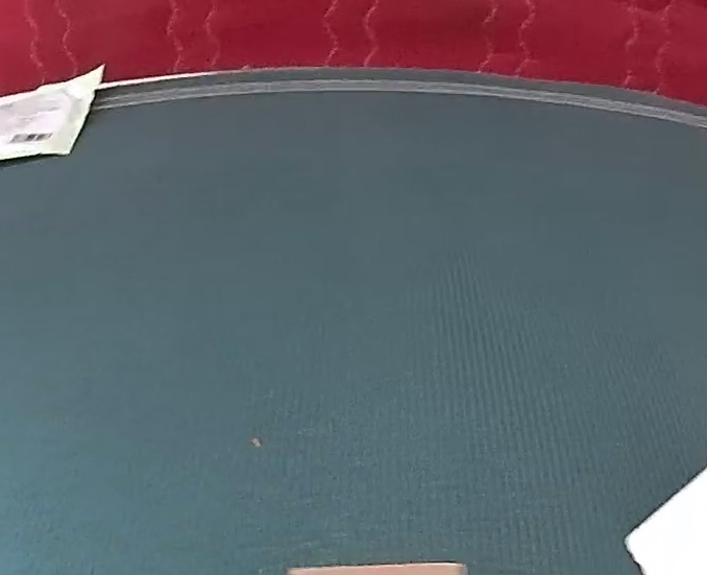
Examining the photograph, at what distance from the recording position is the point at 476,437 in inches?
6.29

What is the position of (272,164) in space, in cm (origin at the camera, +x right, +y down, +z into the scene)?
(-3.5, -5.5, 28.2)

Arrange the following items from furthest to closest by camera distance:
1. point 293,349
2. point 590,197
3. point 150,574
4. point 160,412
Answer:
point 590,197
point 293,349
point 160,412
point 150,574

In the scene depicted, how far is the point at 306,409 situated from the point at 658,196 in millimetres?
204

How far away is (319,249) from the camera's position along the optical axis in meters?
0.227

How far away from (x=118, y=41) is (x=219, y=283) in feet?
0.871

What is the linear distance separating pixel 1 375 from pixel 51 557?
0.072 meters

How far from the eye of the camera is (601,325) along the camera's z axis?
19.8cm

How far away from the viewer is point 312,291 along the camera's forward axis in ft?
0.681

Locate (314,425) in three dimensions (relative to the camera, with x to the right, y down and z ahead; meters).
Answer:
(-0.010, 0.035, 0.162)

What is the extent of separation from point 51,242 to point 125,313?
65mm

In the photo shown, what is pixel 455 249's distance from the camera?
0.752ft

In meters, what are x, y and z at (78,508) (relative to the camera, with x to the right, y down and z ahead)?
(-0.067, 0.051, 0.140)

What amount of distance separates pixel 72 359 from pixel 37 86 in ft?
0.989

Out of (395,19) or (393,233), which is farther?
(395,19)

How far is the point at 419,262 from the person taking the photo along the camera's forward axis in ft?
0.726

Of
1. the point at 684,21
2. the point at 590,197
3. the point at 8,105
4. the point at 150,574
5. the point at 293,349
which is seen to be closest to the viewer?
the point at 150,574

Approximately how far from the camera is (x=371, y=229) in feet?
0.780

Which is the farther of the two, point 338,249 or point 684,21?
point 684,21

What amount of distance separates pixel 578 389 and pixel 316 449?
7.6cm

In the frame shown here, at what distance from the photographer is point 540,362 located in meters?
0.183

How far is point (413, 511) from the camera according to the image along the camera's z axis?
14.2 cm

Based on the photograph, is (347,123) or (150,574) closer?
(150,574)
